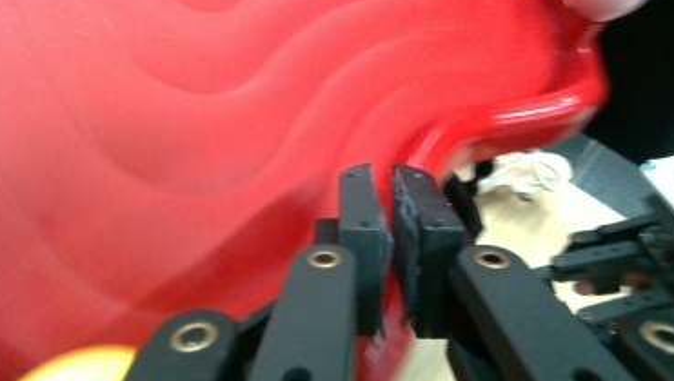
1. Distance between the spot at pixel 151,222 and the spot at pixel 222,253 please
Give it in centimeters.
2.1 centimeters
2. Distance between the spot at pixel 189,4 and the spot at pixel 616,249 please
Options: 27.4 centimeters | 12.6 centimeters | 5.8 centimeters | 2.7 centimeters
27.4 centimeters
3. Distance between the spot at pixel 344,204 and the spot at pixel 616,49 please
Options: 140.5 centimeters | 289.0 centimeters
140.5 centimeters
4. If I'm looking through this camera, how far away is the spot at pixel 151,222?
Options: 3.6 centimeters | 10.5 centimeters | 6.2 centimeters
10.5 centimeters
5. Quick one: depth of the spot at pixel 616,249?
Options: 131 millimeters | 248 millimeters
248 millimeters
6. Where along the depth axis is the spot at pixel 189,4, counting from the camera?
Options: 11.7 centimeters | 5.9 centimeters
11.7 centimeters
